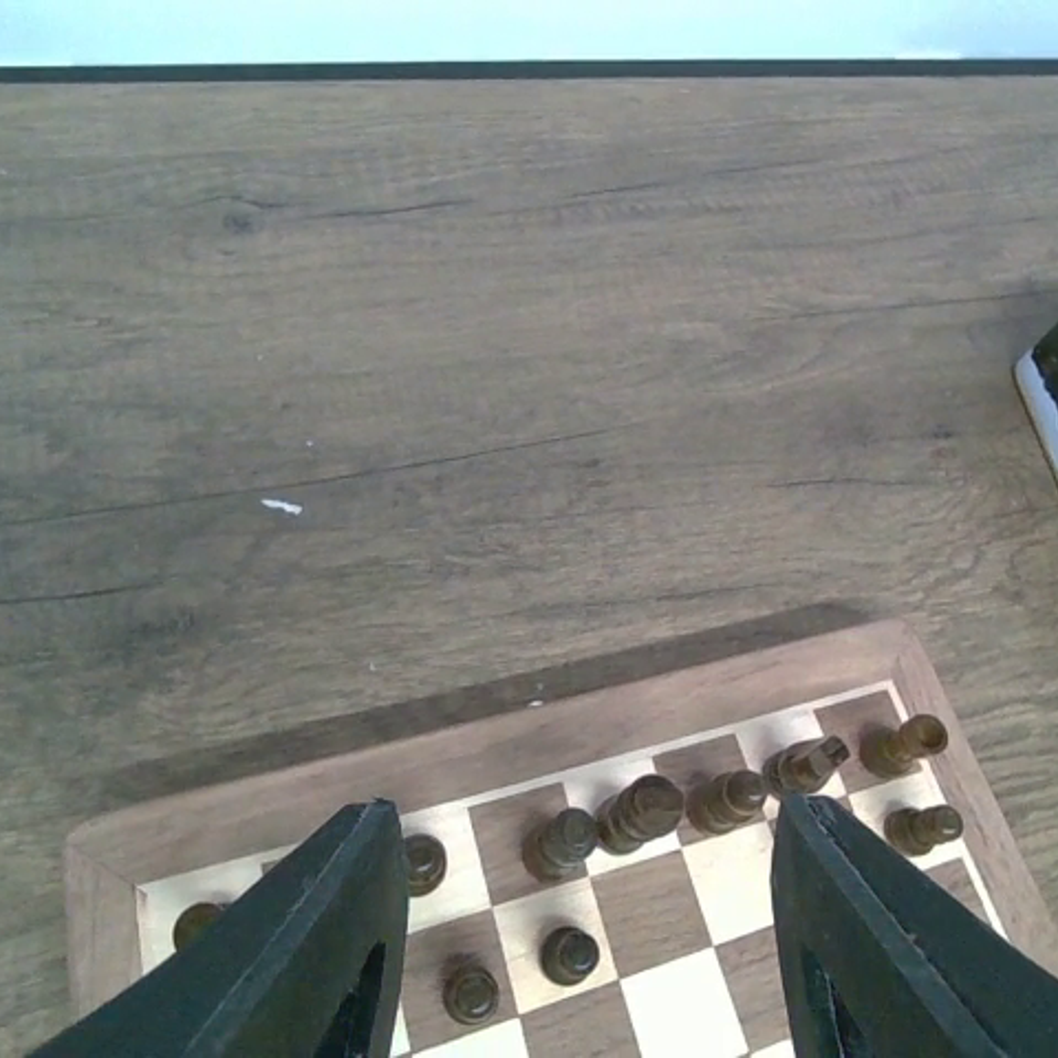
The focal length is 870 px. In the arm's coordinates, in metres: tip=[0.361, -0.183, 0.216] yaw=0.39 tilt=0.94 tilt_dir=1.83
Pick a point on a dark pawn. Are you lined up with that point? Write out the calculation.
Dark pawn: at (569, 957)
Going straight down, the gripper lands at: (482, 940)
Gap right in the picture: about 0.024 m
Gap up in the picture: about -0.004 m
Picture right, in the arm's axes = (cos(yaw), sin(yaw)) = (cos(0.39), sin(0.39)) = (0.925, 0.380)
Picture up, in the arm's axes = (-sin(yaw), cos(yaw)) = (-0.380, 0.925)
Move = gap right * picture right + gap up * picture up = 0.024 * (0.925, 0.380) + (-0.004) * (-0.380, 0.925) = (0.024, 0.005) m
New position = tip + move = (0.361, -0.183) + (0.024, 0.005) = (0.385, -0.178) m
Length of the move = sqrt(0.024^2 + 0.005^2) = 0.025 m
Lined up (within 0.02 m)? 0.025 >= 0.02, so no
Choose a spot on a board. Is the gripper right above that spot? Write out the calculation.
Board: at (677, 913)
Going straight down, the gripper lands at: (482, 940)
Gap right in the picture: about 0.060 m
Gap up in the picture: about 0.008 m
Picture right, in the arm's axes = (cos(yaw), sin(yaw)) = (cos(0.39), sin(0.39)) = (0.925, 0.380)
Picture up, in the arm's axes = (-sin(yaw), cos(yaw)) = (-0.380, 0.925)
Move = gap right * picture right + gap up * picture up = 0.060 * (0.925, 0.380) + 0.008 * (-0.380, 0.925) = (0.052, 0.030) m
New position = tip + move = (0.361, -0.183) + (0.052, 0.030) = (0.413, -0.153) m
Length of the move = sqrt(0.052^2 + 0.030^2) = 0.060 m
Lined up (within 0.02 m)? 0.060 >= 0.02, so no
